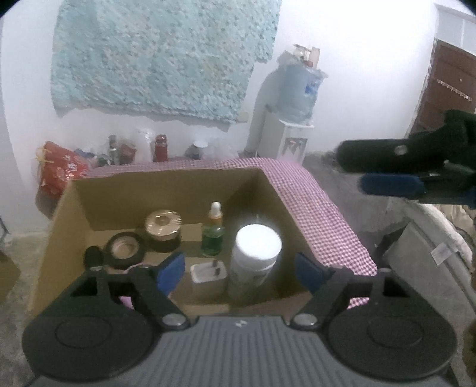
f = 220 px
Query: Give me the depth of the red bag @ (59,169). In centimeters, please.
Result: Looks like 69.2 centimeters.
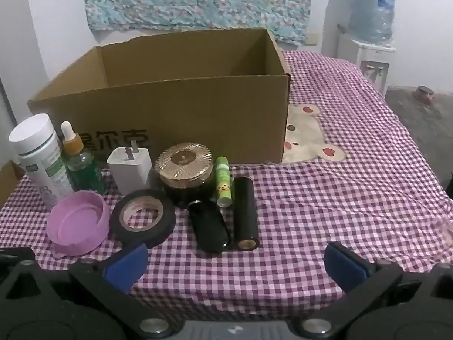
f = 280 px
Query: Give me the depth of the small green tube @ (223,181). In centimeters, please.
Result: Looks like 27.7 centimeters.
